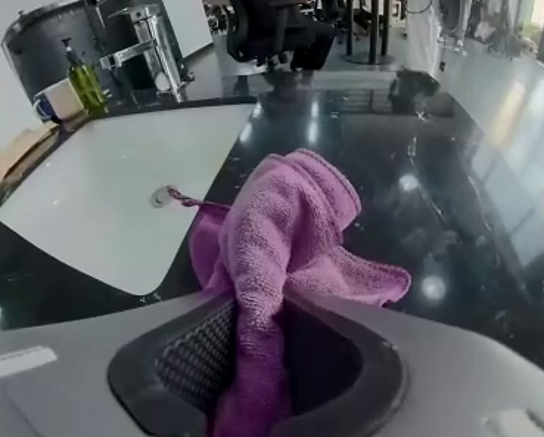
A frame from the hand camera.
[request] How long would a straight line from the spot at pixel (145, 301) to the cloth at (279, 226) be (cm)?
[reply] 10.6cm.
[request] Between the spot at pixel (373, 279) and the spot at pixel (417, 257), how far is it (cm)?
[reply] 3.4cm.
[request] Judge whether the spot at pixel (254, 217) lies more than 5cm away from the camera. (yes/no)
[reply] Yes.
